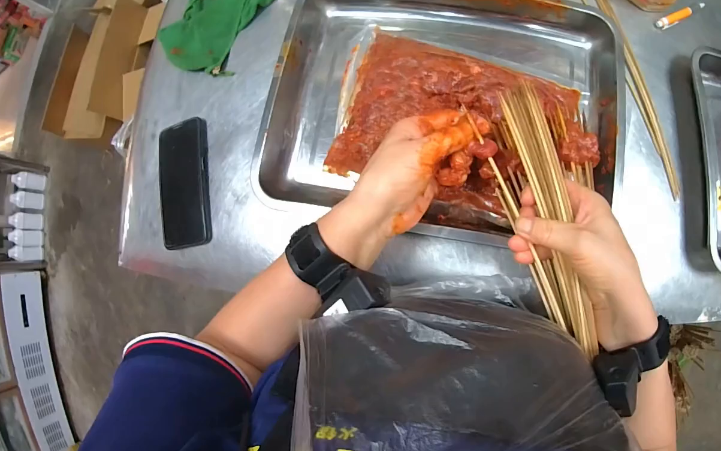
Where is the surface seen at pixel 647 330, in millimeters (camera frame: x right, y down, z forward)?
(219, 85, 214)

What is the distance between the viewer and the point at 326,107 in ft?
1.41

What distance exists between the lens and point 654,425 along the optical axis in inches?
8.29

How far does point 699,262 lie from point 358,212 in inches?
16.33

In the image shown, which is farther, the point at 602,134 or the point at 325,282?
the point at 602,134

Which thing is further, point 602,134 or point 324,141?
point 324,141

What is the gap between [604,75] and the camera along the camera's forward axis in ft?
1.07

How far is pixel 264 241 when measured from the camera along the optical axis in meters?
0.45

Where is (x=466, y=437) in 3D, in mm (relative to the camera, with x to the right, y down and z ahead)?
(52, 110, 163)

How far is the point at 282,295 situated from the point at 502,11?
1.267 ft

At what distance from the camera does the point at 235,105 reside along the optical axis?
0.46 meters

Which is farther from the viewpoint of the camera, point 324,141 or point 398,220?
point 324,141

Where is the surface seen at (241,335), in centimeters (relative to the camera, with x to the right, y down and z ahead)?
(-10.1, 9.1, 28.8)

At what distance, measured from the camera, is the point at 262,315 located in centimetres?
29.1

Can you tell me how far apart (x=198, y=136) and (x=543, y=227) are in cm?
42.8

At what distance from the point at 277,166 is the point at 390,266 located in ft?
0.55

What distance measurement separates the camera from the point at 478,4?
0.36 m

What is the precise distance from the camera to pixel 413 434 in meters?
0.16

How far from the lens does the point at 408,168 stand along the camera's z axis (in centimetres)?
26.2

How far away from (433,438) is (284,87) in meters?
0.38

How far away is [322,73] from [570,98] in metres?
0.29

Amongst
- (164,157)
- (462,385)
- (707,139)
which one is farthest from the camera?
(164,157)

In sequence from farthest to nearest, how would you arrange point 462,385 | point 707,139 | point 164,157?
point 164,157 → point 707,139 → point 462,385
